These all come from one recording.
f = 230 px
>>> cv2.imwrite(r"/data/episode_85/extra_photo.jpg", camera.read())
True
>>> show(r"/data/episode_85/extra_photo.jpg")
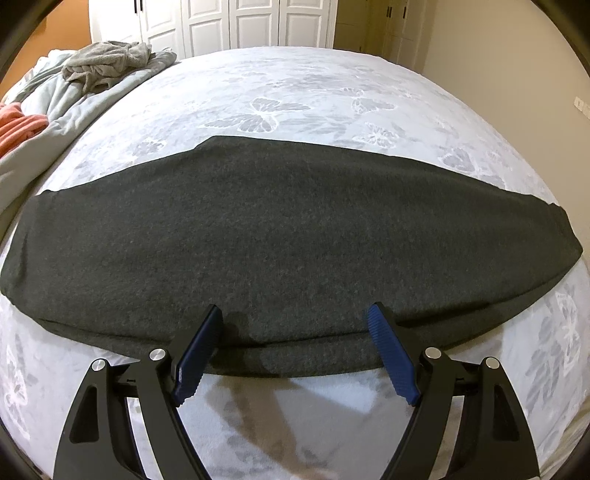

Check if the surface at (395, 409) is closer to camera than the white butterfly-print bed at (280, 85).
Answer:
Yes.
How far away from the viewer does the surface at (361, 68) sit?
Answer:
~608 mm.
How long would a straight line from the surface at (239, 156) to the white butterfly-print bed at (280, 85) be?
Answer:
~336 mm.
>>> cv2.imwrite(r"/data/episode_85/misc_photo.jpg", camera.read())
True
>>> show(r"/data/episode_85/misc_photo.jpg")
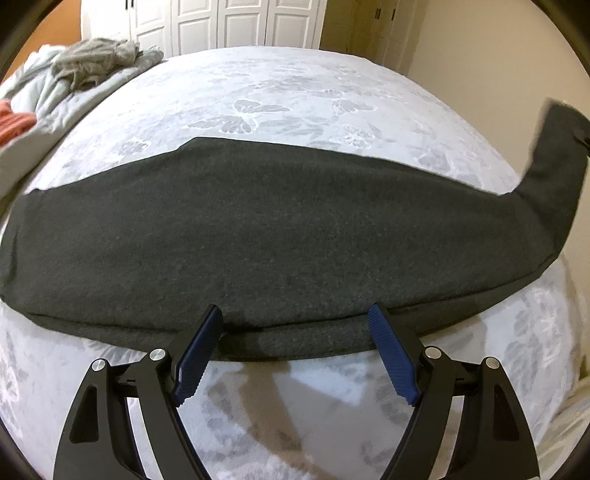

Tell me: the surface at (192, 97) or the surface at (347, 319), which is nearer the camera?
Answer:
The surface at (347, 319).
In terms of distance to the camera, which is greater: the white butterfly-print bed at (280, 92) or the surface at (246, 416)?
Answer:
The white butterfly-print bed at (280, 92).
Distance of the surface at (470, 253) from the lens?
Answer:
~174 mm.
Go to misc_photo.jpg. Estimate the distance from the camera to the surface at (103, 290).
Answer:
~121 mm.
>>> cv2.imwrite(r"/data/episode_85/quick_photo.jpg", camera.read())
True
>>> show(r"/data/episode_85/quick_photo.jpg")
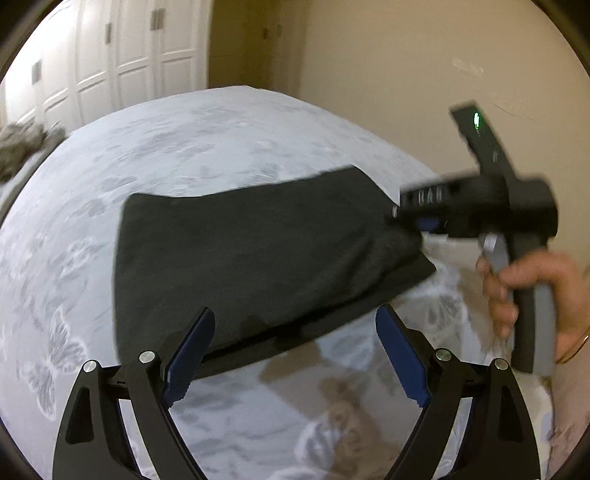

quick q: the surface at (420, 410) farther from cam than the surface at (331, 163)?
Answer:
No.
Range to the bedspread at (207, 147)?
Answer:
~449 mm.
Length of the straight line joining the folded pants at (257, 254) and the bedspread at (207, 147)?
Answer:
~368 mm.
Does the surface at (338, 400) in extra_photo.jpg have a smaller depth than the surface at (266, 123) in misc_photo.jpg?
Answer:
Yes.
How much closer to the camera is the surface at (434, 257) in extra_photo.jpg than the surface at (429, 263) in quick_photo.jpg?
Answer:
96 mm.
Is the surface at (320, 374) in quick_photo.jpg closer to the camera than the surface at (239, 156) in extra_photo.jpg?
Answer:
Yes.
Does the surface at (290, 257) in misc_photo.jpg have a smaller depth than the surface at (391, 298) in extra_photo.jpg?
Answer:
No.
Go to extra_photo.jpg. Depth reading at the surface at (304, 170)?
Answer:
~190 mm.
